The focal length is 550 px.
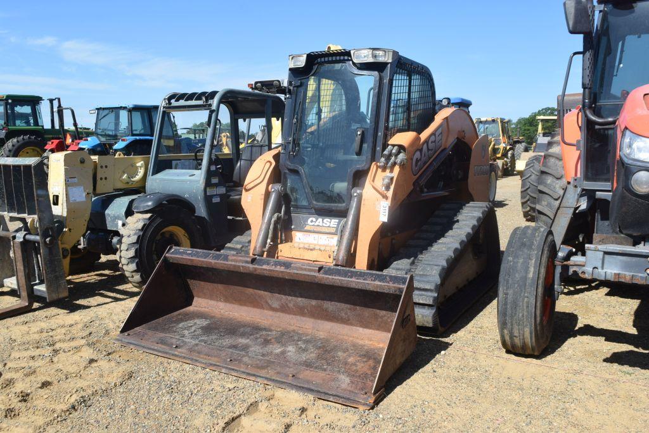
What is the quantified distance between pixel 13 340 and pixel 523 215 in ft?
29.4

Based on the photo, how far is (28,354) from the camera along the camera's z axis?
14.3 feet

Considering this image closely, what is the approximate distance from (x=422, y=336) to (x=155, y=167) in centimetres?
405

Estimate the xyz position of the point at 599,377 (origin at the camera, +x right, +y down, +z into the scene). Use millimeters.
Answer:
(1871, 1096, 3746)

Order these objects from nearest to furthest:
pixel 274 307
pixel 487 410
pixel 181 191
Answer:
pixel 487 410, pixel 274 307, pixel 181 191

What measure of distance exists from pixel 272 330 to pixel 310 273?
2.07ft

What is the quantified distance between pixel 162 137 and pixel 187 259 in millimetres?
2650

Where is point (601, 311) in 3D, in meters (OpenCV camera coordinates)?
(2.58, 0.88, 5.14)

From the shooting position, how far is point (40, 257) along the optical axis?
5496 millimetres

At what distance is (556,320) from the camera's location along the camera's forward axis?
4898 mm

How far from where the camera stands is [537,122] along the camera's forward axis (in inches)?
2126

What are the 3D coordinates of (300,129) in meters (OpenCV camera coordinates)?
(-0.23, -0.85, 5.39)

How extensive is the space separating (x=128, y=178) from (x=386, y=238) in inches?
151

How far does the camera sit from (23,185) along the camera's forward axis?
5.60 metres

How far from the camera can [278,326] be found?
443 cm

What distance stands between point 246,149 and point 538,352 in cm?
452

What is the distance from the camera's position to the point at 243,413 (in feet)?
11.0

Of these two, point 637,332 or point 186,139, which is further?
point 186,139

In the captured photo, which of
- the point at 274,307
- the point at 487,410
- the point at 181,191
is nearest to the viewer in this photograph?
the point at 487,410

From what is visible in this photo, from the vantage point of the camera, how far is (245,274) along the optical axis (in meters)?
4.55

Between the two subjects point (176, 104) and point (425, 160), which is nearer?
point (425, 160)

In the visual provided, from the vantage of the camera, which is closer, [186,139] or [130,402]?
[130,402]

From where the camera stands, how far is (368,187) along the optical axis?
15.4 feet
